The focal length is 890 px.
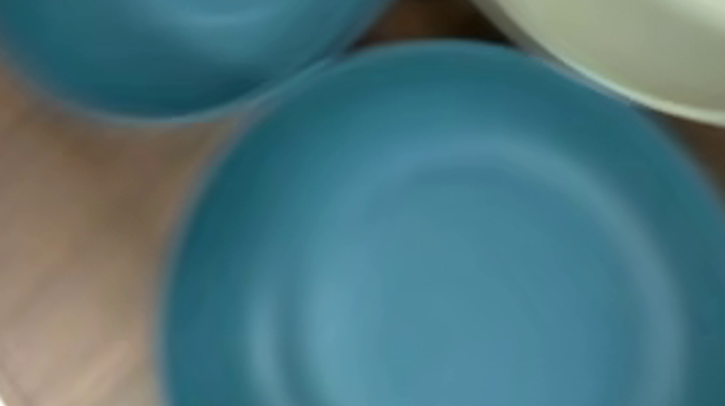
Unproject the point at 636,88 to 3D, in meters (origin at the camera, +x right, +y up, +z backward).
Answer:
(0.083, 0.035, -0.263)

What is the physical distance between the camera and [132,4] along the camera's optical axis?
0.363 meters

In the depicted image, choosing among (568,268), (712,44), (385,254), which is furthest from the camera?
(385,254)

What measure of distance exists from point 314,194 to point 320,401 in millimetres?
81

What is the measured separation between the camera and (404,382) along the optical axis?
1.107ft

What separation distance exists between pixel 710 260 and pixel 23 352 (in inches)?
11.26

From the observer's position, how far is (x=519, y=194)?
0.319 meters

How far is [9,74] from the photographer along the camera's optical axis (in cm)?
39.2

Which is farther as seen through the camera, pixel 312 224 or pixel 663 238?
pixel 312 224

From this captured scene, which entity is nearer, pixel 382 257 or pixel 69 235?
pixel 382 257

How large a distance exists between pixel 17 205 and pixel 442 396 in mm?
203

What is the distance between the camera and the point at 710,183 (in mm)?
297

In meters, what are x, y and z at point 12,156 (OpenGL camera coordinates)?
(-0.153, 0.021, -0.394)

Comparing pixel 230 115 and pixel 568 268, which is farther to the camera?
pixel 230 115

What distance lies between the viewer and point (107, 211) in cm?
37.8

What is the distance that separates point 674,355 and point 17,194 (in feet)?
0.914

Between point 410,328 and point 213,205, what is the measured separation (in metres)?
0.086

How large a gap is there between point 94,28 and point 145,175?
0.063 m

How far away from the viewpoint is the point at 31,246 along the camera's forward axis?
0.392 meters

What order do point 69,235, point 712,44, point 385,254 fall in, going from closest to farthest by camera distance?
point 712,44 → point 385,254 → point 69,235

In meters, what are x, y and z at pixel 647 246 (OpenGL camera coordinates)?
(0.099, -0.015, -0.305)

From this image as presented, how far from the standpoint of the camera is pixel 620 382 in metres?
0.311

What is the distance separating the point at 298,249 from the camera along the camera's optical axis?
0.348m
